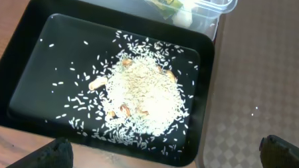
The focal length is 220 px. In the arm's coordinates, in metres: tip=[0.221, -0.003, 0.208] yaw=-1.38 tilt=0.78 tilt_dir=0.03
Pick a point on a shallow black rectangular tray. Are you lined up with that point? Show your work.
Shallow black rectangular tray: at (38, 78)
Where the gripper would land if lowered straight down: (139, 142)
Gap right in the image ≈ -0.149 m
Gap up in the image ≈ 0.086 m
Image right, in the arm's axes = (cos(yaw), sin(yaw)) = (cos(-1.38), sin(-1.38)) = (0.190, -0.982)
Image up, in the arm's axes = (-sin(yaw), cos(yaw)) = (0.982, 0.190)
Move = gap right * image right + gap up * image up = -0.149 * (0.190, -0.982) + 0.086 * (0.982, 0.190) = (0.056, 0.163) m
Target = tip + move = (0.221, -0.003) + (0.056, 0.163) = (0.277, 0.160) m
Length of the move = sqrt(0.056^2 + 0.163^2) = 0.172 m
Lined up (within 0.02 m)? 0.172 >= 0.02, so no
